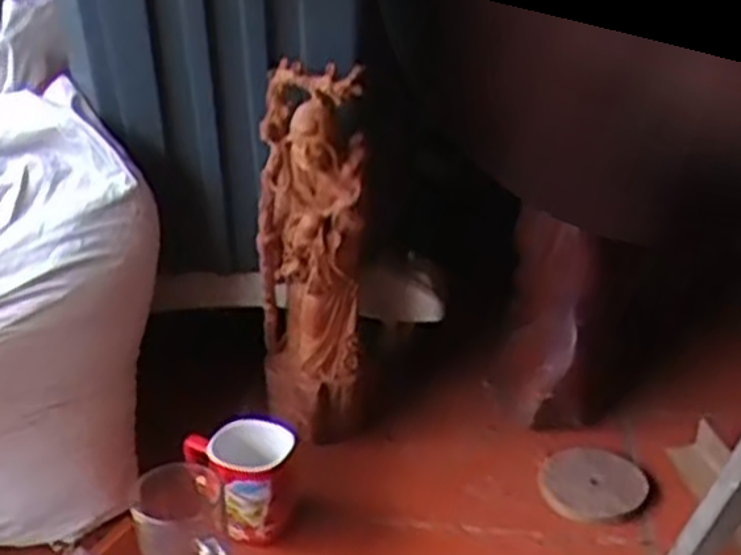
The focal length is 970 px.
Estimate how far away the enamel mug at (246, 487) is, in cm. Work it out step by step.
Edge pixels: (247, 415), (246, 543)
Real span ~ 11.7 cm
Span in pixels = sqrt((247 - 246)**2 + (543 - 415)**2) = 128 px
Distance = focal length * real span / span in pixels = 970 * 11.7 / 128 = 88.7 cm
